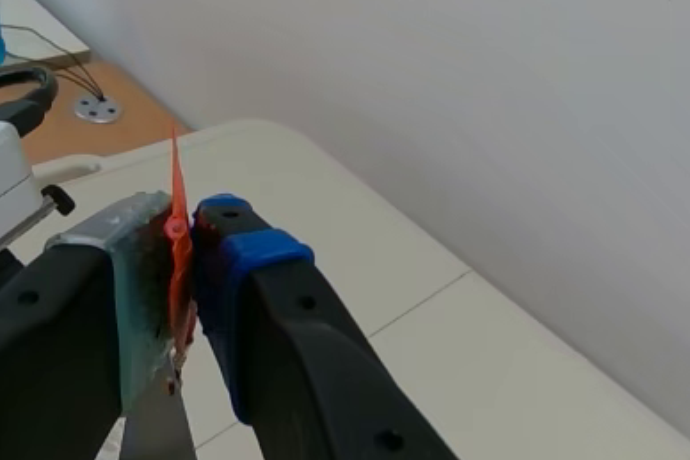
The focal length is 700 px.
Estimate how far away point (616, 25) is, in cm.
60.5
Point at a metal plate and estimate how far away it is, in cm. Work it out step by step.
Position in the image: (96, 111)
Opposite edges: (73, 107), (121, 112)
Size in the image = sqrt((121 - 73)^2 + (112 - 107)^2) = 48 px
True size ≈ 7.3 cm
Depth = focal length * true size / size in the image = 700 * 7.3 / 48 = 106.5 cm
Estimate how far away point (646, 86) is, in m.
0.603
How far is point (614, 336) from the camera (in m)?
0.692
